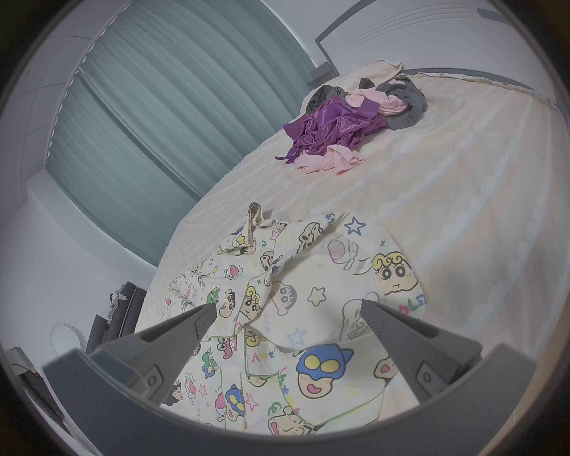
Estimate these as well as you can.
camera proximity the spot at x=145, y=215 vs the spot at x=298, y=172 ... the spot at x=298, y=172
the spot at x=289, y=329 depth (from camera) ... 160 mm
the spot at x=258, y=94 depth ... 1089 mm
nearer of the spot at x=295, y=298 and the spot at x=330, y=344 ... the spot at x=330, y=344
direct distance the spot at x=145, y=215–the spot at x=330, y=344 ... 2234 mm
